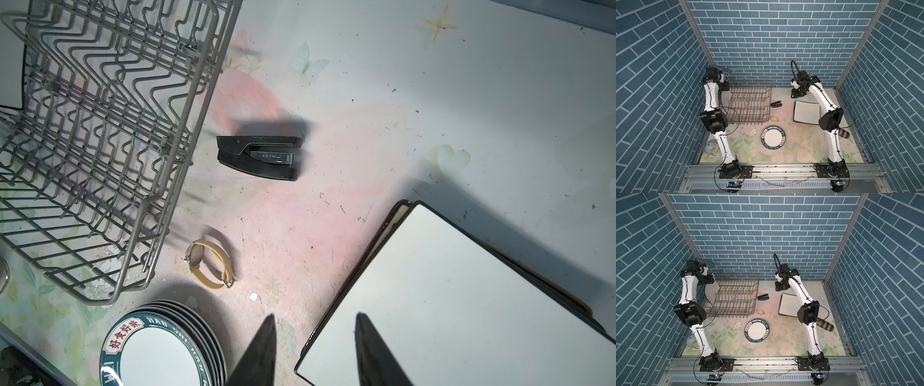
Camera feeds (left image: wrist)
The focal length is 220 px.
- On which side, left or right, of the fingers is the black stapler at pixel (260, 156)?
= left
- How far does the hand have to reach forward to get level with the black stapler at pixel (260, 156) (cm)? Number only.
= 18.8
